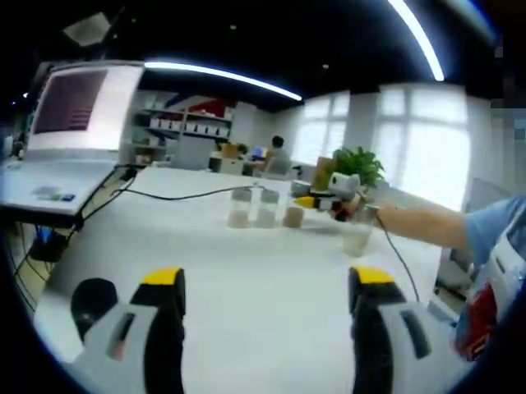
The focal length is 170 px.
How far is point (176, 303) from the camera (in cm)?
6.7
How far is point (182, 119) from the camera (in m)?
4.179
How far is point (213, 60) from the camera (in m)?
2.576
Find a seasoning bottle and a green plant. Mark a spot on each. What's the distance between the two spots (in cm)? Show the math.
Seasoning bottle: at (265, 221), depth ~ 42.3 cm
Green plant: at (362, 163), depth ~ 93.0 cm
Difference in the image plane ~ 64.2 cm
Depth difference = 93.0 - 42.3 = 50.7 cm
Total distance = sqrt(difference in the image plane**2 + depth difference**2) = sqrt(64.2**2 + 50.7**2) = 81.8 cm
